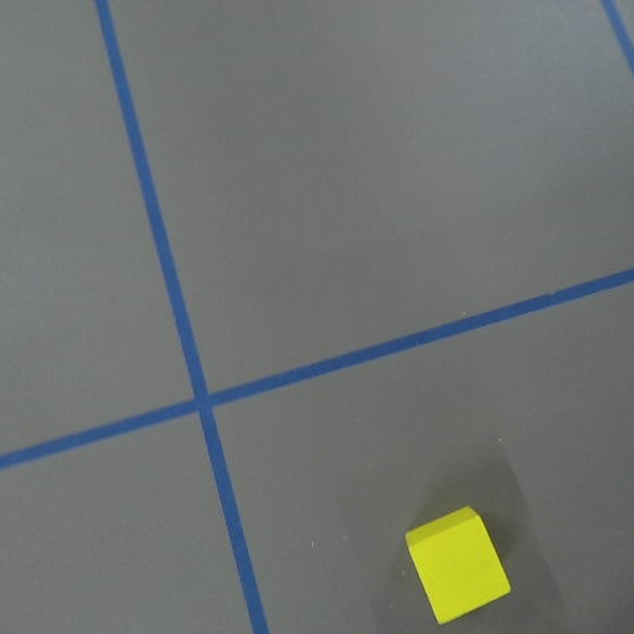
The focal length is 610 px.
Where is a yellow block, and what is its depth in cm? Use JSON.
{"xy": [453, 554], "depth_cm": 38.0}
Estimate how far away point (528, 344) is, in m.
0.457
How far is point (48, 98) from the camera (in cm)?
48.2
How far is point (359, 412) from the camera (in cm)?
44.5
